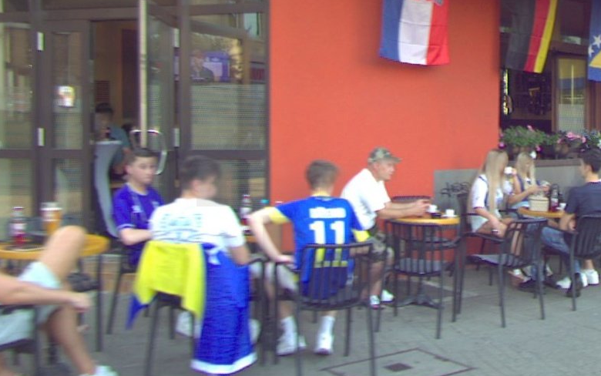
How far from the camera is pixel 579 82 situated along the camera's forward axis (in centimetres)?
1024

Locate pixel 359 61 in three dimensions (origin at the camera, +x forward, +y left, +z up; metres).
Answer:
(7.31, -0.57, 1.17)

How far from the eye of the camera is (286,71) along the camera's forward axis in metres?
7.21

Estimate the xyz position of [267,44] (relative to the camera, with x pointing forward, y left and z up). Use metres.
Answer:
(7.20, 0.28, 1.28)

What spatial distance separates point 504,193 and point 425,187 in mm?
822

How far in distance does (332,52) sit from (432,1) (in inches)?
41.9

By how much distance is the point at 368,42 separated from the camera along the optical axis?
731 centimetres

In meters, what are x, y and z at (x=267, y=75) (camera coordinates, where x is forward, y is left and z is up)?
(7.21, 0.29, 1.00)

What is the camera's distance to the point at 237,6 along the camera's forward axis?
730 centimetres

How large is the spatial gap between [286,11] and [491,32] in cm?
238

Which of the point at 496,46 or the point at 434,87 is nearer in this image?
the point at 434,87

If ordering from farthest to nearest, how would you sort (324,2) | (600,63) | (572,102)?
(572,102), (600,63), (324,2)

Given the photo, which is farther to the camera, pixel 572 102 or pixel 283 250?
pixel 572 102

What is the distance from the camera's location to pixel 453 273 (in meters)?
7.13

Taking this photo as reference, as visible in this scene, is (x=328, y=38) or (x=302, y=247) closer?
(x=302, y=247)

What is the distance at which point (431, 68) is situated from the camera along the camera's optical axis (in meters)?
7.60

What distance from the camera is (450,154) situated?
7799 millimetres

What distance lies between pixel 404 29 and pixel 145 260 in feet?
12.2

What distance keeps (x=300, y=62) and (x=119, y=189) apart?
2.29 meters

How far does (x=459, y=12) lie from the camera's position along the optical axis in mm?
7796

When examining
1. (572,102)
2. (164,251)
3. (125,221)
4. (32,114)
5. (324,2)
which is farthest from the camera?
(572,102)

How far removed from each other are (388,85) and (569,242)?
7.46ft

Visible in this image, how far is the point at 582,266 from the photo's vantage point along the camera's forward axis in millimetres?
6736
